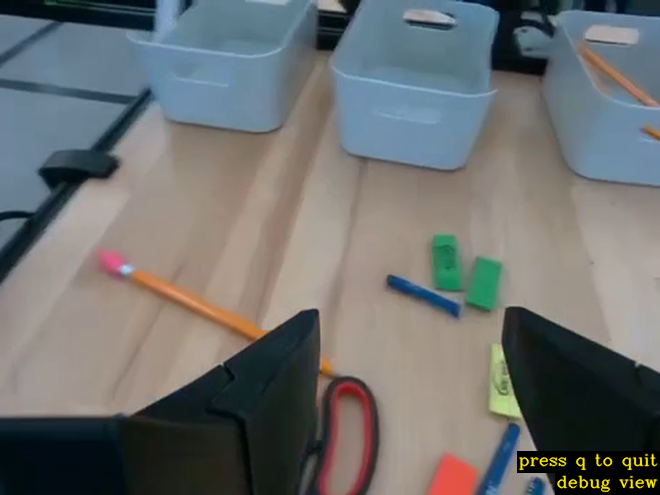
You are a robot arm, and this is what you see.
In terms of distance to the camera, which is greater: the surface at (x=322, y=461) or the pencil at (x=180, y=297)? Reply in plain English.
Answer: The pencil at (x=180, y=297).
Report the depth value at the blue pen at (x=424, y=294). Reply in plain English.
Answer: Looks like 12.0 inches.
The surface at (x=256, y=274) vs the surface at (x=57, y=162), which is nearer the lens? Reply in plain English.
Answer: Closer: the surface at (x=256, y=274)
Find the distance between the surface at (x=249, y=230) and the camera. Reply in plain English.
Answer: I'd say 14.0 inches.
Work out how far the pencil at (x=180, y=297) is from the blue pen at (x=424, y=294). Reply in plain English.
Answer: Roughly 6.5 inches in a straight line.
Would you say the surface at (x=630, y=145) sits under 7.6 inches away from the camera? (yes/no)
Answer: no
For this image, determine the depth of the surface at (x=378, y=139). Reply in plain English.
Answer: Roughly 15.3 inches.
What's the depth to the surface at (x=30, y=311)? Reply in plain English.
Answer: About 12.1 inches.
